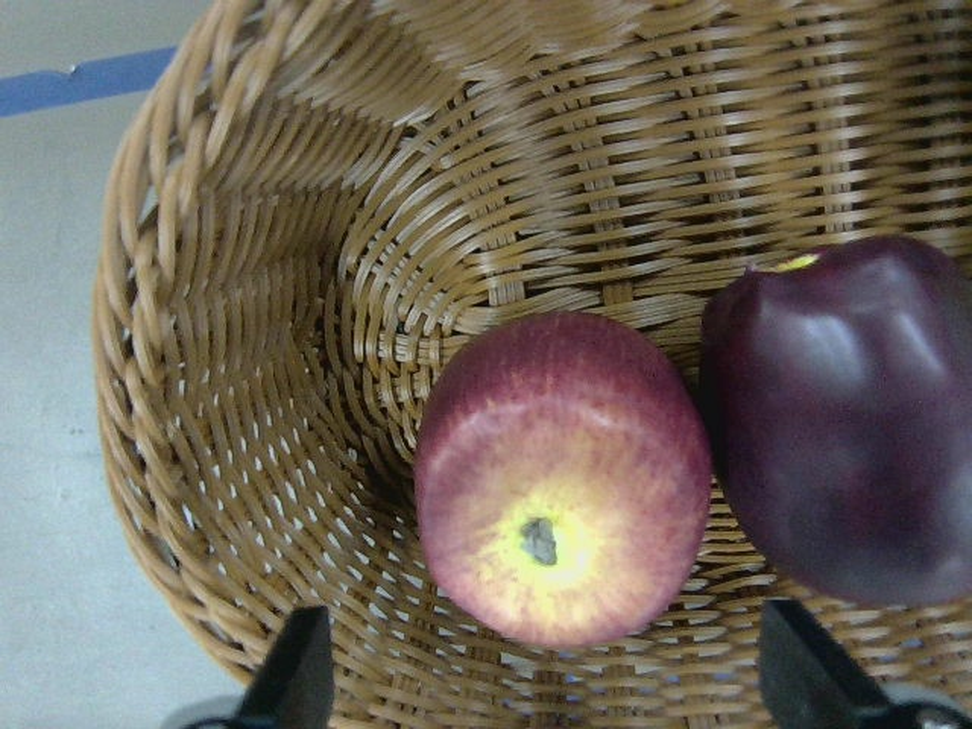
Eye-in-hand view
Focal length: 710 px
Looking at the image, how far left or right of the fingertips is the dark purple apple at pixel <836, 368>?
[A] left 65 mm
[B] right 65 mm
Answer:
B
